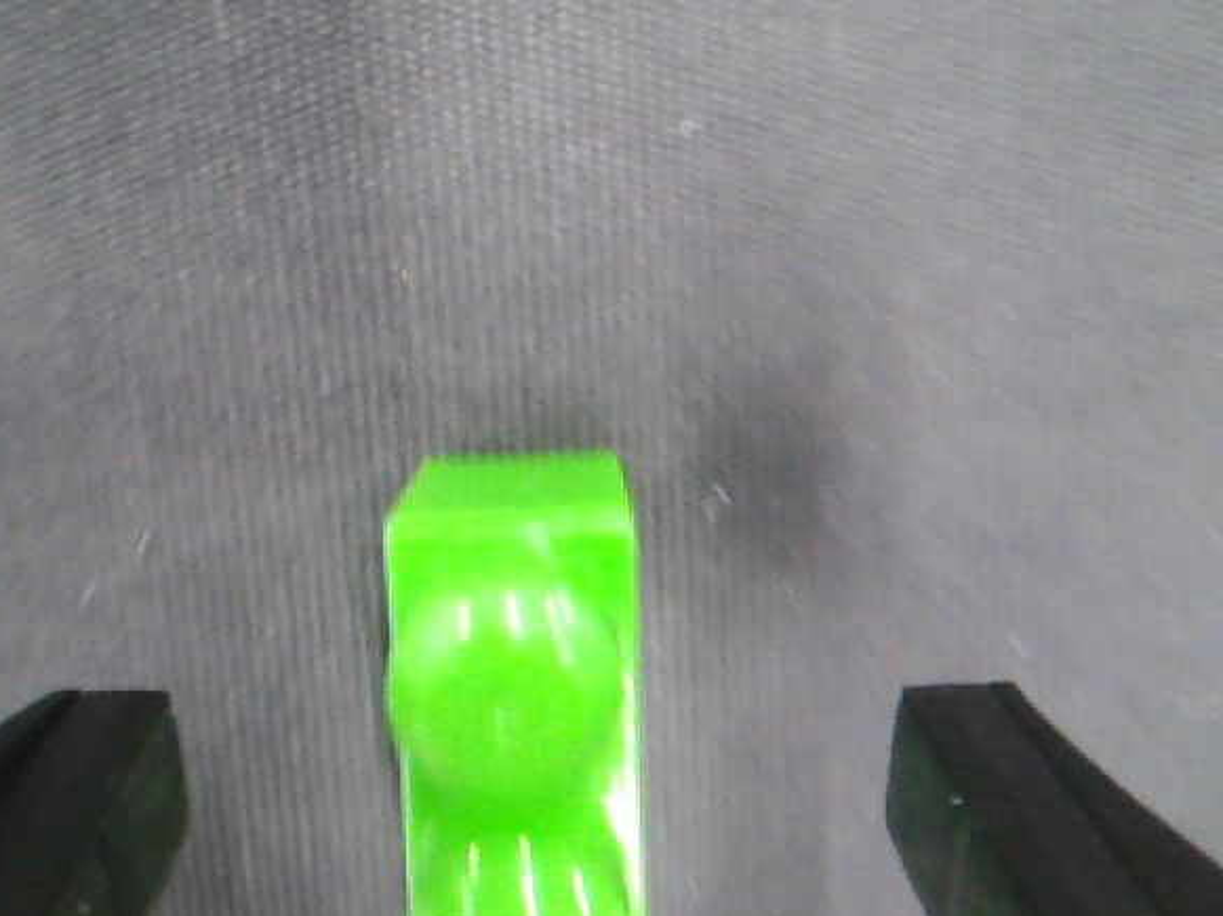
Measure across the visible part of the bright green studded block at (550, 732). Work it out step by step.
Real size ≈ 2.9 cm
Edges: (393, 736), (639, 730)
Size in the image = √((639 − 393)² + (736 − 730)²) = 246 px
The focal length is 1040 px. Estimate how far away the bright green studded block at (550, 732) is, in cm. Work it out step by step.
Distance from the camera = focal length × real size ÷ size in the image = 1040 × 2.9 ÷ 246 = 12.3 cm
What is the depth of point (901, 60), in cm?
13.4
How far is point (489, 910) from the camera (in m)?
0.120
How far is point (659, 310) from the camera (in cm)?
14.4
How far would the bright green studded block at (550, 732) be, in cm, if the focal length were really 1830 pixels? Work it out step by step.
Distance from the camera = focal length × real size ÷ size in the image = 1830 × 2.9 ÷ 246 = 21.6 cm
